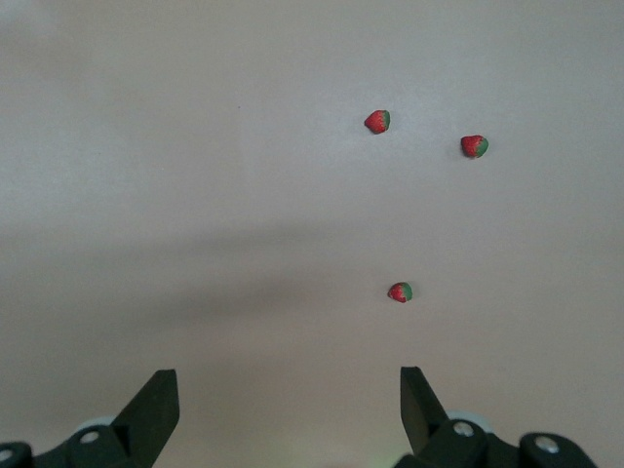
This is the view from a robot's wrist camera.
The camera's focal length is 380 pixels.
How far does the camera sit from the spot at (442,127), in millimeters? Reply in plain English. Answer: The spot at (442,127) is at a depth of 575mm.
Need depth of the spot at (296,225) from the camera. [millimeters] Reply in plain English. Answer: In this image, the depth of the spot at (296,225) is roughly 610mm.
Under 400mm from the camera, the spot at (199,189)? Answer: no
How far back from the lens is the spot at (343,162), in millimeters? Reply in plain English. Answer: The photo places the spot at (343,162) at a depth of 590mm.
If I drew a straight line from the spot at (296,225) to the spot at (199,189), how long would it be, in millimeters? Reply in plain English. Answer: The spot at (296,225) and the spot at (199,189) sit about 166mm from each other.
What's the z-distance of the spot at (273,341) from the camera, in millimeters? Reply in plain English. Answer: The photo places the spot at (273,341) at a depth of 644mm.
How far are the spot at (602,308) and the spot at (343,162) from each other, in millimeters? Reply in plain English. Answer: The spot at (602,308) and the spot at (343,162) sit about 488mm from each other.
